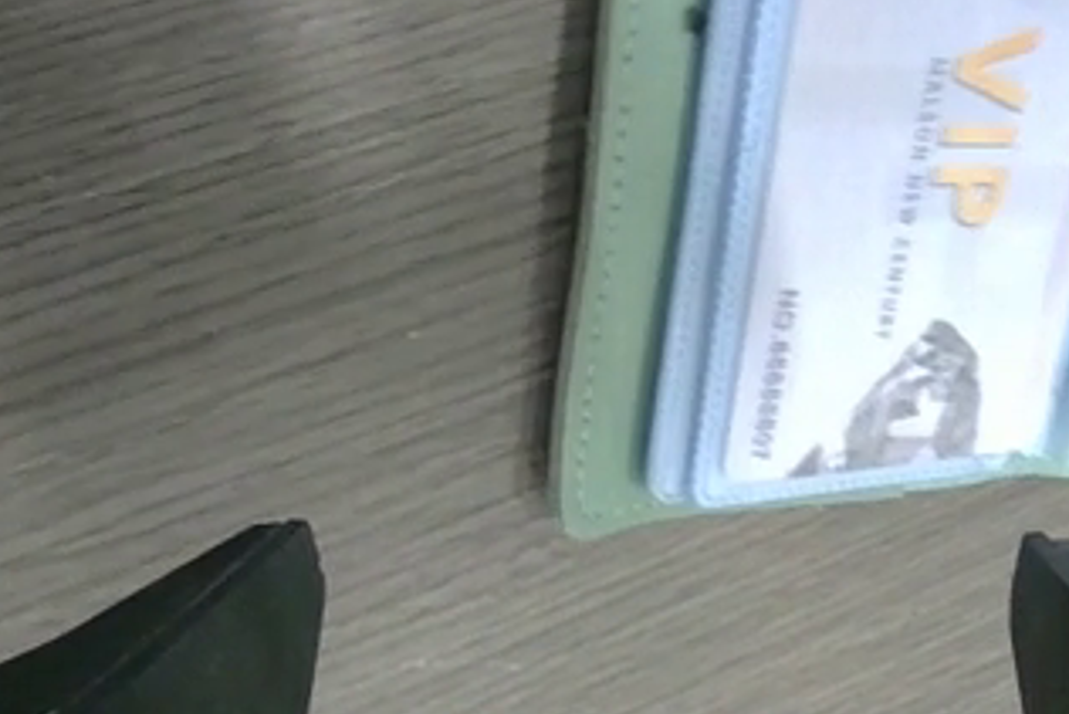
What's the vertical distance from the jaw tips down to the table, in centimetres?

4.7

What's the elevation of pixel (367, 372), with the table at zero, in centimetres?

0.0

